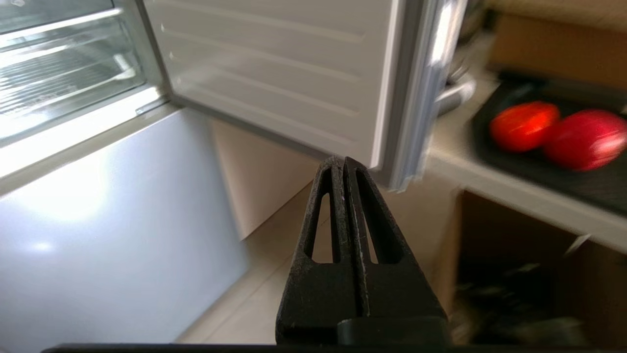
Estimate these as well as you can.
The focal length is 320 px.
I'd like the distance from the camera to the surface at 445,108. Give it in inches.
23.2 inches

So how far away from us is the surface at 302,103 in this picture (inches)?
20.9 inches

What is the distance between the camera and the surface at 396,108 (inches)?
17.5 inches

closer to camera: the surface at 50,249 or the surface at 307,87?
the surface at 307,87

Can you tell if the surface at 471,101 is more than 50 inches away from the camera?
no

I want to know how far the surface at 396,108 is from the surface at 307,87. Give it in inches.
5.7 inches

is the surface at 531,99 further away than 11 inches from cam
yes

